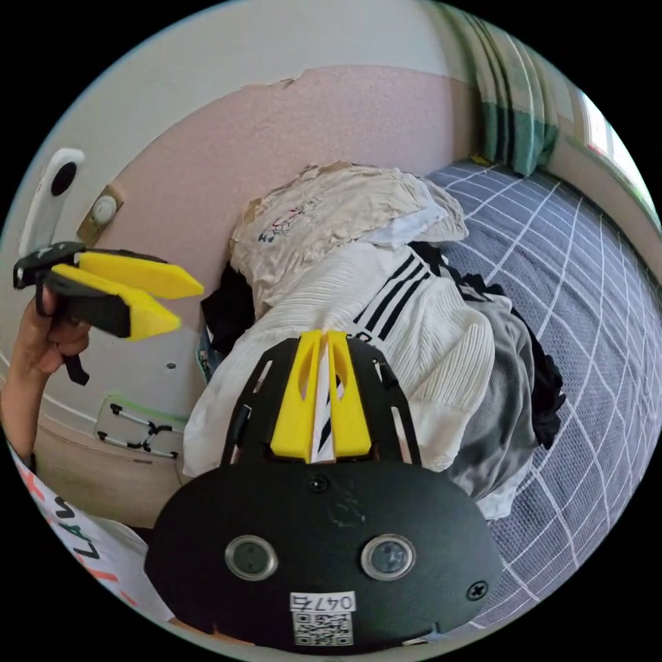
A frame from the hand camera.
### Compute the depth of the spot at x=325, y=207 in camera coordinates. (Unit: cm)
39.2

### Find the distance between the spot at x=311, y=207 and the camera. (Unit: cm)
40.6

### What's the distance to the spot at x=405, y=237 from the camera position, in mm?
356

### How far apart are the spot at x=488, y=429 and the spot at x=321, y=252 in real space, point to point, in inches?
15.9

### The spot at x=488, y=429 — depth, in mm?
168

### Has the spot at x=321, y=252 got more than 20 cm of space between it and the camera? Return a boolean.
True

